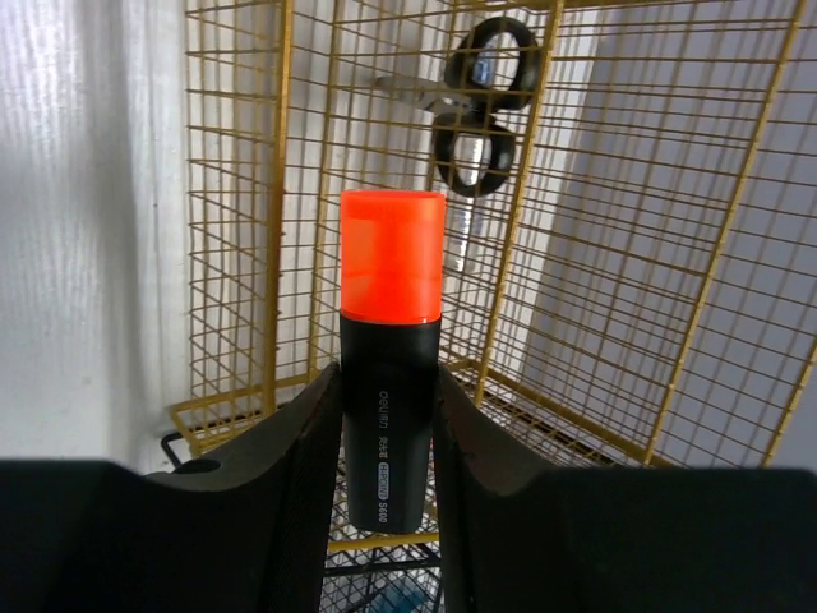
Distance of the orange-capped highlighter at (392, 229) from the lens (inches)?
4.6
the orange-capped highlighter at (392, 229) how wide
Use inches.
1.0
